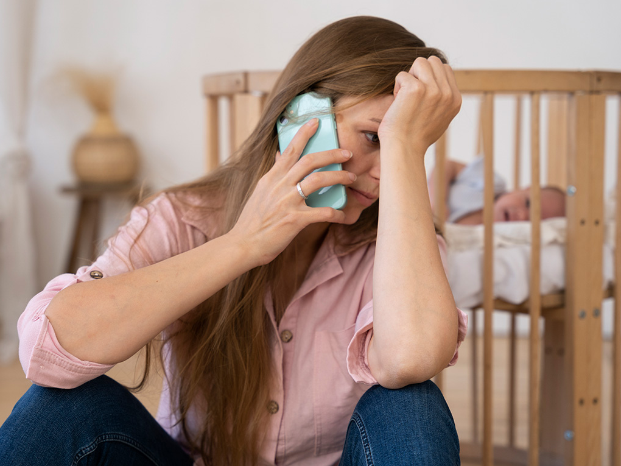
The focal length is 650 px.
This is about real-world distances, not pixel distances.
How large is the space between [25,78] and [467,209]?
5.69 feet

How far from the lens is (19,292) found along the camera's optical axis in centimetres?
242

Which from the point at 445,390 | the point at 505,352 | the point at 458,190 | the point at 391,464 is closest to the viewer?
the point at 391,464

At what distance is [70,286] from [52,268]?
7.94 ft

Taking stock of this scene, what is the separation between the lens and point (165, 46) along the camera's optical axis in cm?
286

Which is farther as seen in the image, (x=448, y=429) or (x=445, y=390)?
(x=445, y=390)

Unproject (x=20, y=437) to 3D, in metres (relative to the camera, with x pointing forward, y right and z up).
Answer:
(0.77, -0.35, -0.25)

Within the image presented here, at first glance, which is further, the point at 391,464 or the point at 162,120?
the point at 162,120

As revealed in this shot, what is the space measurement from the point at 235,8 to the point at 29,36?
862mm

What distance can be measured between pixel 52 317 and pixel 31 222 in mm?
2468

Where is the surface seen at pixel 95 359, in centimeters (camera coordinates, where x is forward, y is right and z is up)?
(79, -26, -15)

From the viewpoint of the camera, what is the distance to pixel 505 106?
2651 mm

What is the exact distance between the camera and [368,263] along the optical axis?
1053 mm

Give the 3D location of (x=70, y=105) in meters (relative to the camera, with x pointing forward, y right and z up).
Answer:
(2.91, -1.09, 0.58)

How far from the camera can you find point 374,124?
92 cm

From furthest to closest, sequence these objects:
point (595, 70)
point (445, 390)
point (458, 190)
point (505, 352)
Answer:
point (505, 352)
point (445, 390)
point (458, 190)
point (595, 70)

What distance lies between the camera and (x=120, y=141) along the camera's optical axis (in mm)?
2695

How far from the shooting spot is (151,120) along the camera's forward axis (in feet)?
9.60

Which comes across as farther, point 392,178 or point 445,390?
point 445,390

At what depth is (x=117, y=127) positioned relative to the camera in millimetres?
2917

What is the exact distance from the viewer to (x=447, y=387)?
2.20m

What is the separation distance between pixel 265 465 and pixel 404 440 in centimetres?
31

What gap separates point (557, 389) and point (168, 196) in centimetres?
112
